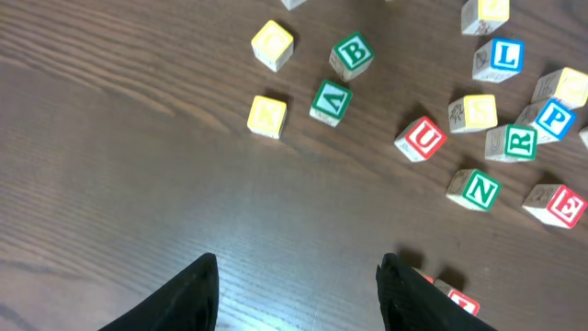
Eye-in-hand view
<question>Please report the left/right offset of the cube at (x=554, y=203) from the gripper. A rough figure will do.</question>
<answer>24 centimetres right</answer>
<question>Compute the depth of the red-lettered block at (x=419, y=142) in camera coordinates. A rough figure will do.</question>
<answer>27 centimetres</answer>
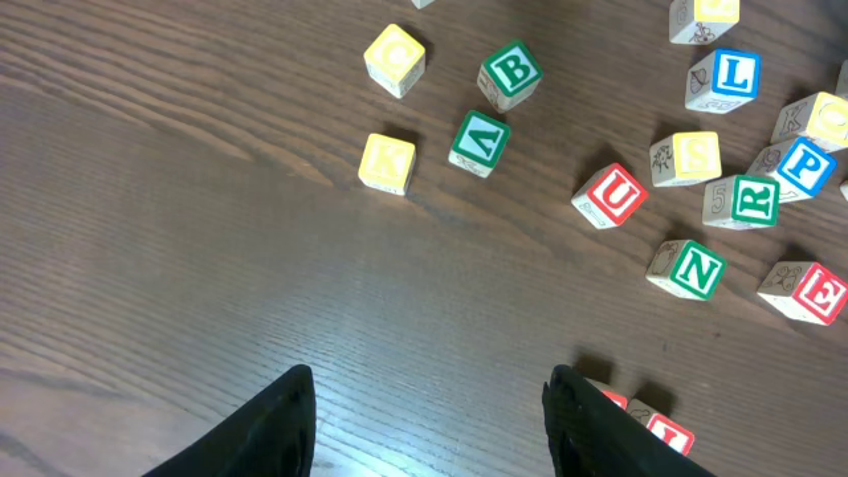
<question>Please report the left/right offset of the blue-lettered block at (x=793, y=160) from the gripper. A rough figure will do.</question>
<answer>24 centimetres right</answer>
<question>Compute the depth of the blue-lettered block at (x=793, y=160) in camera coordinates. A rough figure will do.</question>
<answer>27 centimetres</answer>
